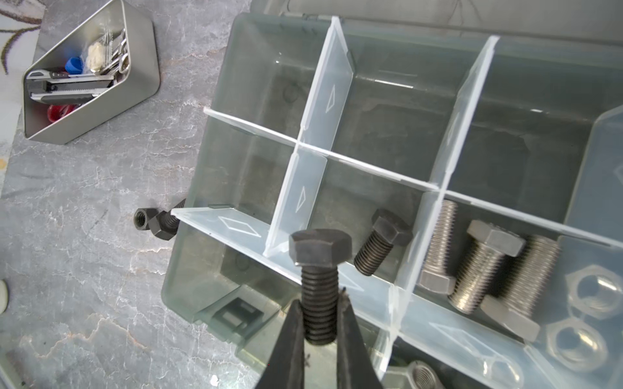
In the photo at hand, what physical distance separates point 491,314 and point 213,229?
0.530ft

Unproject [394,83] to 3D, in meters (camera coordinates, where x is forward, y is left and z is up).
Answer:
(0.153, -0.052, 0.067)

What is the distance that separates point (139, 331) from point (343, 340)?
0.907 ft

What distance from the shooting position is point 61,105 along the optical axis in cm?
27.2

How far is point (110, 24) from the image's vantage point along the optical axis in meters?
0.246

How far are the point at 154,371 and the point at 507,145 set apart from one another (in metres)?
0.356

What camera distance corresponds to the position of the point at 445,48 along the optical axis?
0.360ft

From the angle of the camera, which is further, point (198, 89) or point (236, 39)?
point (198, 89)

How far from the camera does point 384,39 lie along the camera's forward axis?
11.9cm

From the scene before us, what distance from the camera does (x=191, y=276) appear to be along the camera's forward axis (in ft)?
0.569

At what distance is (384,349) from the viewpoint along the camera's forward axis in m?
0.102

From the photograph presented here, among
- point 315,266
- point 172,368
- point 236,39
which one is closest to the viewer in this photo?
point 315,266

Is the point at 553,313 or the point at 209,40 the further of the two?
the point at 209,40

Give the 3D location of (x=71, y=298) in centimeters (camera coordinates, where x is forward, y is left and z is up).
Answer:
(27.4, 30.9, -13.0)

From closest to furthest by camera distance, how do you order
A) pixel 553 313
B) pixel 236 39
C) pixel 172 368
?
pixel 553 313, pixel 236 39, pixel 172 368

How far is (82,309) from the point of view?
0.871 feet

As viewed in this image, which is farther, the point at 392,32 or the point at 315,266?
the point at 392,32

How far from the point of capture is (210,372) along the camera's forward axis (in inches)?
7.93

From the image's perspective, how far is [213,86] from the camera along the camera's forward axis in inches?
8.40

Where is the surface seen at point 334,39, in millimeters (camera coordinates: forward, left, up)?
(115, -8, 72)

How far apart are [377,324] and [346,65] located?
139 millimetres

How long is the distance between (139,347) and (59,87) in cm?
29.4

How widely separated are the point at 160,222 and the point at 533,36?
30.5cm
